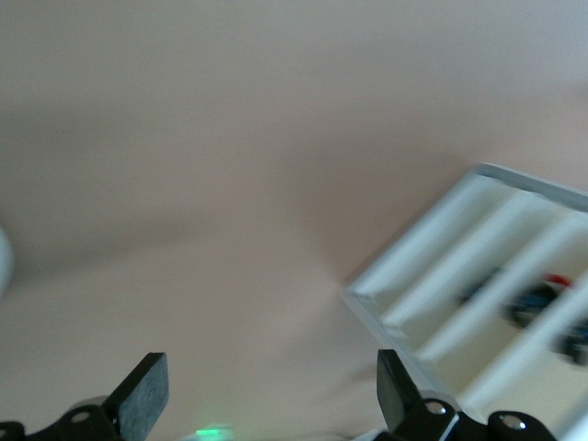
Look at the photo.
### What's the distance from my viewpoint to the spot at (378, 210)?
49.4 centimeters.

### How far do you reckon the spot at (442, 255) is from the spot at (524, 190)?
13.0 centimeters.

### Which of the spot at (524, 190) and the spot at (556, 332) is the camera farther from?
The spot at (524, 190).

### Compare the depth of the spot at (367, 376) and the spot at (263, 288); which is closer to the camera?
The spot at (263, 288).

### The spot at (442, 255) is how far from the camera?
49.5 centimeters.

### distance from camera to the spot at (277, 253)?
45.9 centimeters.

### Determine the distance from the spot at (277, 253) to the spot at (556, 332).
32.2 centimeters.

